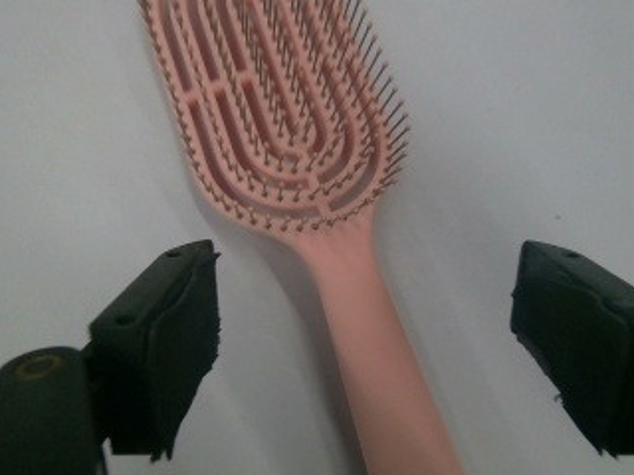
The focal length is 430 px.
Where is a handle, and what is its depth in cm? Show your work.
Pixel: (401, 428)
Edges: (341, 370), (408, 345)
Size in the image = √((408 - 341)² + (370 - 345)²) = 72 px
True size ≈ 2.3 cm
Depth = focal length · true size / size in the image = 430 · 2.3 / 72 = 13.7 cm
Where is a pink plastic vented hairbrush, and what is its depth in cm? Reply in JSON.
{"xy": [290, 111], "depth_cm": 14.8}
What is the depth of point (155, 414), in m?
0.066
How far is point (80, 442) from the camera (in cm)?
4.8
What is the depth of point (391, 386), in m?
0.136
